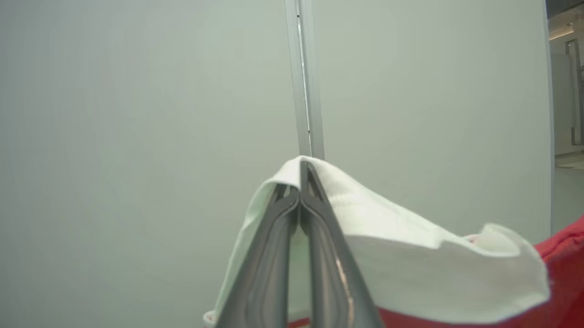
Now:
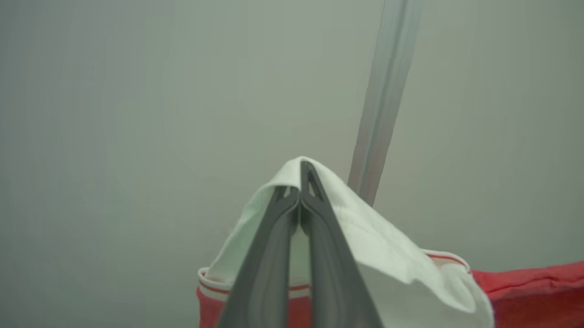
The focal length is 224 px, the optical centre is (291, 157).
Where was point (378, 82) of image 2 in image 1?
[296, 152]
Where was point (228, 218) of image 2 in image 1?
[222, 276]
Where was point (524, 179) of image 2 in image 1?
[424, 181]
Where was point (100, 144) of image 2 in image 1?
[119, 246]
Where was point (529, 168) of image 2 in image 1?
[423, 173]
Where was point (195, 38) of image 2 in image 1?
[175, 160]
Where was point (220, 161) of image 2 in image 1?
[206, 233]
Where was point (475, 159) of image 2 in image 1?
[381, 179]
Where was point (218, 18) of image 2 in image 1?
[187, 145]
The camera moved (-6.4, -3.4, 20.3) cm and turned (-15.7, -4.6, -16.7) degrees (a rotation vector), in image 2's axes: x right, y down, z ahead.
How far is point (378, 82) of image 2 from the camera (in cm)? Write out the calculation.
Match in image 1: (296, 152)
Lens distortion: small
With the camera's turn undone = (296, 152) rotated by (15.7, 4.6, 16.7) degrees = (325, 94)
Shift in x = 325 - 378 = -53 px
Pixels from centre = 325 - 291 = 34 px
Depth = (focal length · move right - pixels from centre · move ahead) / shift = (224 · (-6.4) - 34 · 20.3) / (-53) = (-1433.6 - 690.2) / (-53) = -2123.8 / (-53) = 40.1 cm
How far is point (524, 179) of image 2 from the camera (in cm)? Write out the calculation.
Match in image 1: (424, 181)
Lens distortion: too large to triangulate
Estimated depth ≈ 49.2 cm
